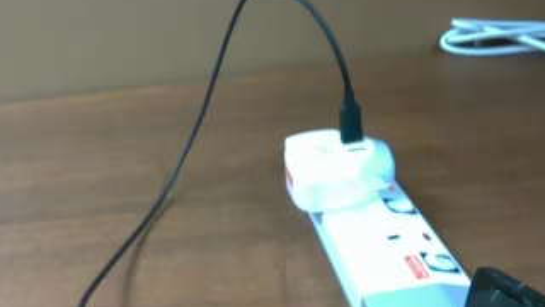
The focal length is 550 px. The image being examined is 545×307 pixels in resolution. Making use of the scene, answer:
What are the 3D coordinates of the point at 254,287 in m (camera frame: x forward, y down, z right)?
(0.353, 0.081, -0.012)

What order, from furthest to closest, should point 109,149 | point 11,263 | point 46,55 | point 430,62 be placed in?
point 430,62
point 46,55
point 109,149
point 11,263

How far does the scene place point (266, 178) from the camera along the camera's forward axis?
0.451 meters

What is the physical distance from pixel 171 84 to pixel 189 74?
0.025 m

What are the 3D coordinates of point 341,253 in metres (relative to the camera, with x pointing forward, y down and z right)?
(0.346, 0.058, 0.039)

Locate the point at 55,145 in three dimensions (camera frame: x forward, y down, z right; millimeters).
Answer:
(512, -7, -209)

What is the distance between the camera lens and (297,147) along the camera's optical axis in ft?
1.278

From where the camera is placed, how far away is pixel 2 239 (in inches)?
15.65

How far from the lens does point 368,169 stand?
366 millimetres

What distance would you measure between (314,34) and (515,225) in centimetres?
31.2

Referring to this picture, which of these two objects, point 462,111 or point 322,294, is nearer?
point 322,294

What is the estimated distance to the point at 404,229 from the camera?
35.7 cm

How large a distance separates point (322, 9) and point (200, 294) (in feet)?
1.223

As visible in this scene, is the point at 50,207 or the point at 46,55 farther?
the point at 46,55

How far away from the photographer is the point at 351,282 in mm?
330

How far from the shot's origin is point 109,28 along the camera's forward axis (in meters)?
0.579

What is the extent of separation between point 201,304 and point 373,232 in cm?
11.2

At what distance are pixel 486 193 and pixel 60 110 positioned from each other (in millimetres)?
417

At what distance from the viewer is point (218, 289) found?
1.157 feet

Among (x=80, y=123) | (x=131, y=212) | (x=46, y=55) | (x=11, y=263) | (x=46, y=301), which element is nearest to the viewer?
(x=46, y=301)

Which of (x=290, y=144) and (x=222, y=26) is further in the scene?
(x=222, y=26)

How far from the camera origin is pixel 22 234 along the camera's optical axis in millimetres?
403

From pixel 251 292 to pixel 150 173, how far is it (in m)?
0.161
